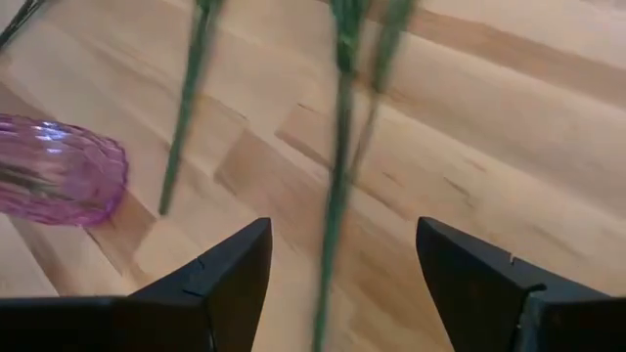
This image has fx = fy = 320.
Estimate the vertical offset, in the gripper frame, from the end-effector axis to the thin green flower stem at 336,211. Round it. Down by 1 inch
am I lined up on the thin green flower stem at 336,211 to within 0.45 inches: Nope
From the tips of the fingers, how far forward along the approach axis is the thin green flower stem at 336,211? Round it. 2 inches
